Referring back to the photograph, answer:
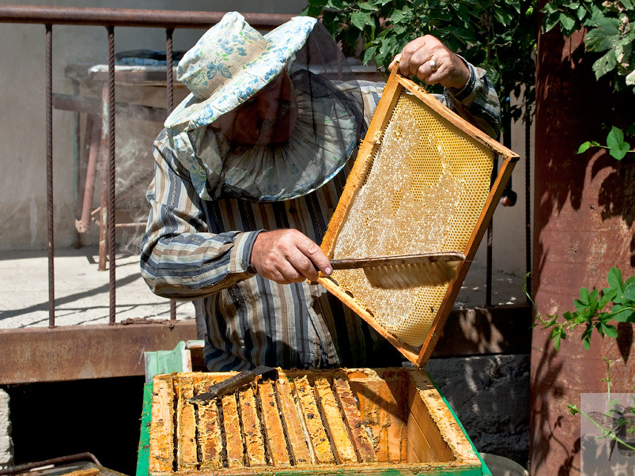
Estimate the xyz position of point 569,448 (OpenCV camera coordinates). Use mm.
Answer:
(836, 698, 2167)

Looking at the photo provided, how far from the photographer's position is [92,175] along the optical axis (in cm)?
468

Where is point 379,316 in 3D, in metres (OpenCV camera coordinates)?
(0.14, 0.18, 1.53)

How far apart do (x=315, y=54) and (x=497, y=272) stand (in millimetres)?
2736

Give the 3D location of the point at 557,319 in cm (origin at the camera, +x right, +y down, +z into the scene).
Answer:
(80, 27, 217)

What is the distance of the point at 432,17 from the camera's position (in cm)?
196

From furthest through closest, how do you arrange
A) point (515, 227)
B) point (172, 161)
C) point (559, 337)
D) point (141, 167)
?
point (141, 167) > point (515, 227) > point (559, 337) > point (172, 161)

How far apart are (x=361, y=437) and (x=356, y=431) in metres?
0.02

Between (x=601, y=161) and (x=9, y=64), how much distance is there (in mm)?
4649

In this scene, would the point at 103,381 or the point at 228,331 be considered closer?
the point at 228,331

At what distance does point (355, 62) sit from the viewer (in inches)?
146

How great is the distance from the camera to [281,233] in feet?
4.65

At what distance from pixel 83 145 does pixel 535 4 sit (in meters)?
4.02

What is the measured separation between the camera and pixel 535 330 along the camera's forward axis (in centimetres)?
229

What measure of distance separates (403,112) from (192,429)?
2.78 feet

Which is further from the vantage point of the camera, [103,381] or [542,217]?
[103,381]

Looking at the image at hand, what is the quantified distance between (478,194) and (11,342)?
1.90m

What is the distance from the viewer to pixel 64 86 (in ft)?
17.4

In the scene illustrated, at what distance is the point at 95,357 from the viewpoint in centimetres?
252

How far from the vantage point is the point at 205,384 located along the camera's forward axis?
1515 mm

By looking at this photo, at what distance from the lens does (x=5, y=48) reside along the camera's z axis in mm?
5113

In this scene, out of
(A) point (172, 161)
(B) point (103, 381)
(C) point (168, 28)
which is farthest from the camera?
(B) point (103, 381)

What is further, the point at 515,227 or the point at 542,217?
the point at 515,227
